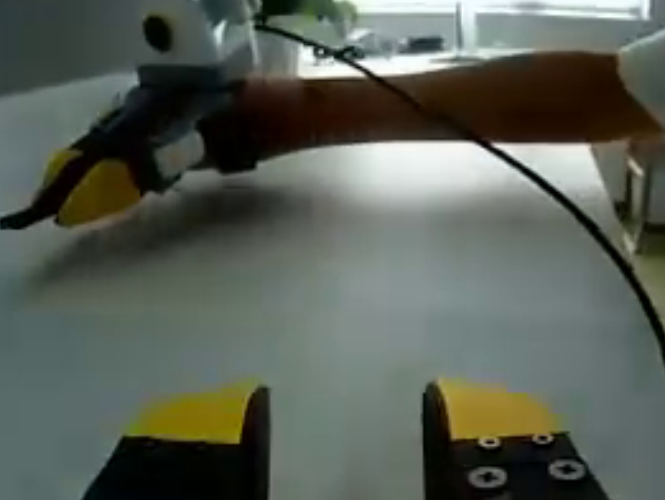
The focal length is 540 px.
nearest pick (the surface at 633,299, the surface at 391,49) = surface at 633,299
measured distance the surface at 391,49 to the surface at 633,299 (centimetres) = 149.5
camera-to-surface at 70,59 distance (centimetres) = 305.4
